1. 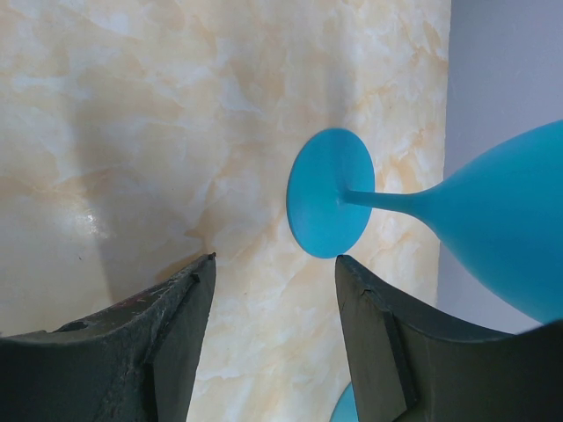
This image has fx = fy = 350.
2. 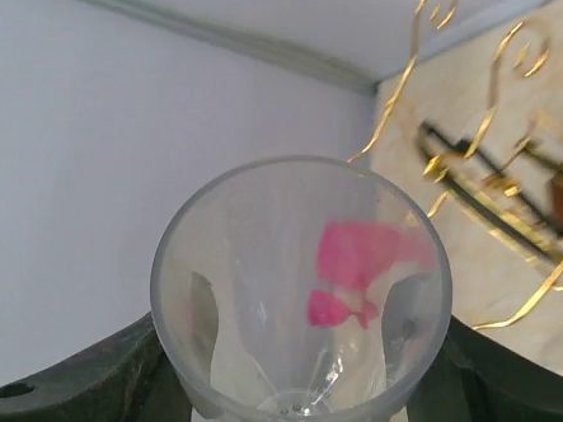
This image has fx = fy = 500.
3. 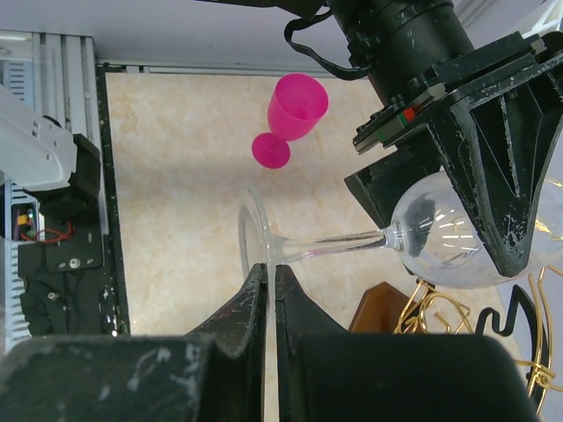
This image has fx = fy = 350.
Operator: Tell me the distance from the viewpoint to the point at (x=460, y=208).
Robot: approx. 17.0 centimeters
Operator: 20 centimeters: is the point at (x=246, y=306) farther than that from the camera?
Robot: no
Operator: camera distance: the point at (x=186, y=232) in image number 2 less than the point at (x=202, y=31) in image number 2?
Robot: yes
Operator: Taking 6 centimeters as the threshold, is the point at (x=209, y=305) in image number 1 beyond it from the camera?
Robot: yes
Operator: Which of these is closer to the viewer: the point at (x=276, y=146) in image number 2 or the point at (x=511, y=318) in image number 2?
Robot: the point at (x=511, y=318) in image number 2
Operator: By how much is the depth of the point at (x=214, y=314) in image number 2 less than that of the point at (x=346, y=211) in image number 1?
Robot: 7.7 centimeters
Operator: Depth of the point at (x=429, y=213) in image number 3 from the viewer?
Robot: approx. 17.6 centimeters
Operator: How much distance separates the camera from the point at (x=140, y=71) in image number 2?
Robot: approx. 91.9 centimeters
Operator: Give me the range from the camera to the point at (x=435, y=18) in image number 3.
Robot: approx. 17.8 centimeters
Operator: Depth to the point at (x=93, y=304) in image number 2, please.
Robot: approx. 87.5 centimeters
